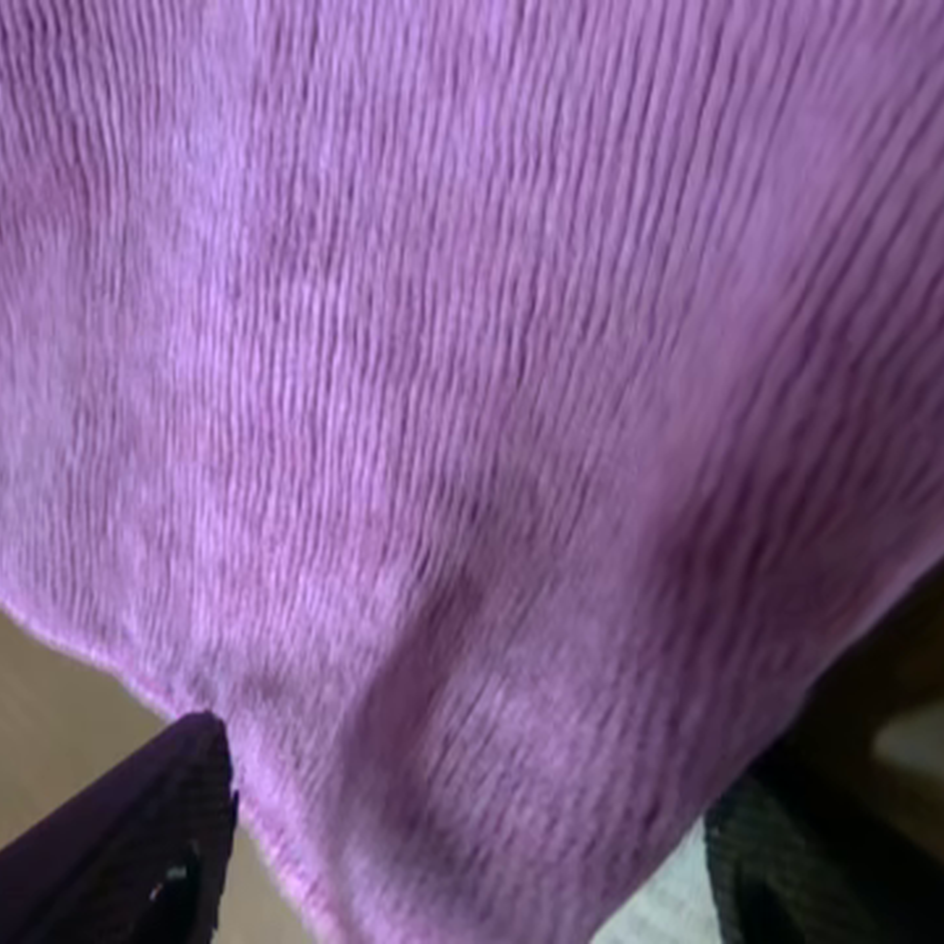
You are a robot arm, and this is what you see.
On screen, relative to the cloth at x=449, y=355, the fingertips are lower.
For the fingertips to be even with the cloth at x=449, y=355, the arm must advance 2.8 centimetres.
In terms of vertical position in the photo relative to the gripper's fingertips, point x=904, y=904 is further down.
